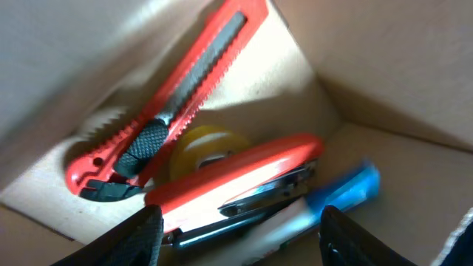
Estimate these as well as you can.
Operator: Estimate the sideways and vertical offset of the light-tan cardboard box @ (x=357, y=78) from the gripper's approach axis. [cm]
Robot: 7.1 centimeters to the right, then 3.9 centimeters up
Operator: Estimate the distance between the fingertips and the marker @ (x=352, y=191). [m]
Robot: approx. 0.069 meters
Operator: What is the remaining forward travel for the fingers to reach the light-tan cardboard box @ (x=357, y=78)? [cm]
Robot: approx. 6.9 centimeters
